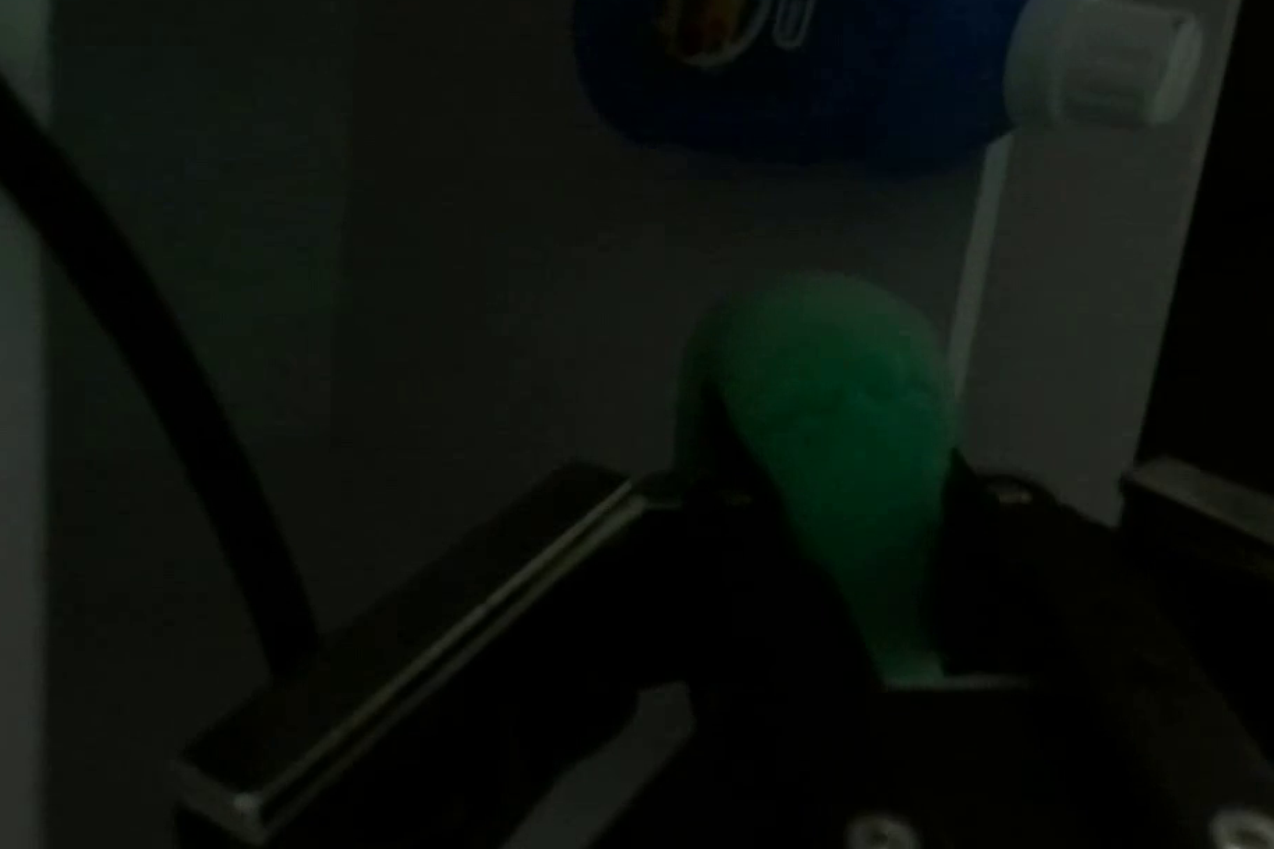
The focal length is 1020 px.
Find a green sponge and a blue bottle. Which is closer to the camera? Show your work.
Green sponge: at (837, 381), depth ≈ 14.0 cm
Blue bottle: at (820, 21), depth ≈ 20.0 cm
Comparison: 14.0 < 20.0
Closer to the camera: green sponge
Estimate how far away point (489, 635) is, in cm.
10.6
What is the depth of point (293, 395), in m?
0.38
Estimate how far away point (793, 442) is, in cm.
13.8
